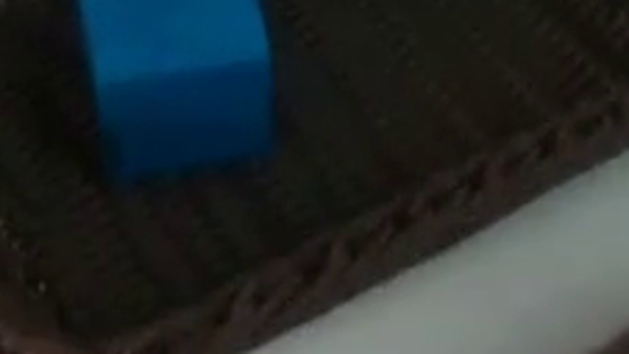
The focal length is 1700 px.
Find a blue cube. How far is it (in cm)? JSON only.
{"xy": [171, 48], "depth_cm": 47.1}
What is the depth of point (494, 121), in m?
0.533
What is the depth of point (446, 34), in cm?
55.3
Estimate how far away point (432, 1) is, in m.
0.562
